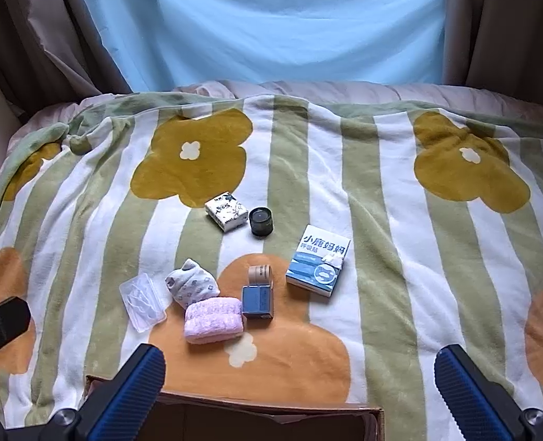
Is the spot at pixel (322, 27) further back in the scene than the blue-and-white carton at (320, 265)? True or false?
true

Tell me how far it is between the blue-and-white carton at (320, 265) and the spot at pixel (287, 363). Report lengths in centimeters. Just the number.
13.9

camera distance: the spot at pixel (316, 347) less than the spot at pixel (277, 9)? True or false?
true

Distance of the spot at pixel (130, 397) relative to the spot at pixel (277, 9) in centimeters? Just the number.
98.7

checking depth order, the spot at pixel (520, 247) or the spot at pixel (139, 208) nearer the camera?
spot at pixel (520, 247)

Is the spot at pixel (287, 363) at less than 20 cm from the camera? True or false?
false

